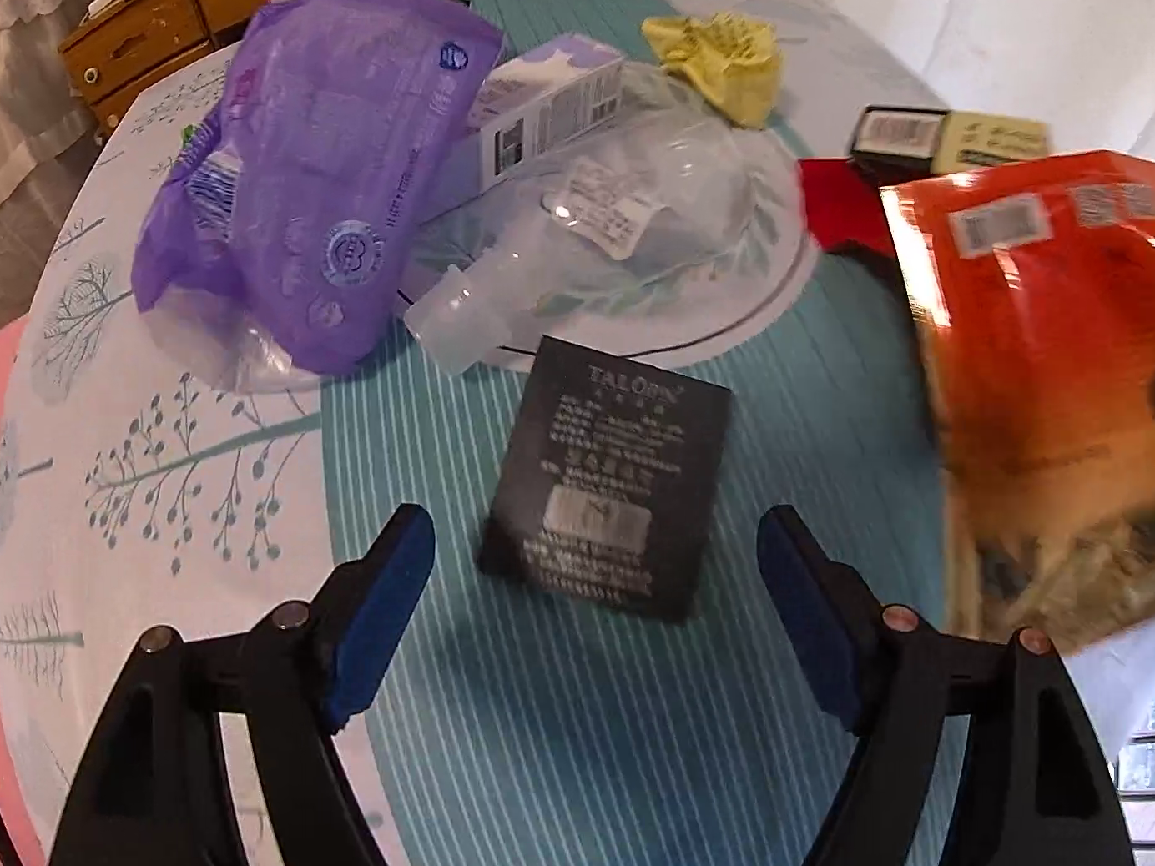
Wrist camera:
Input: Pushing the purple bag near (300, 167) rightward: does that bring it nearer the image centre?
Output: yes
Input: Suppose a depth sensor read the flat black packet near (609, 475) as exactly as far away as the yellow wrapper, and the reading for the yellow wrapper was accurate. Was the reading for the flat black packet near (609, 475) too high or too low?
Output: too high
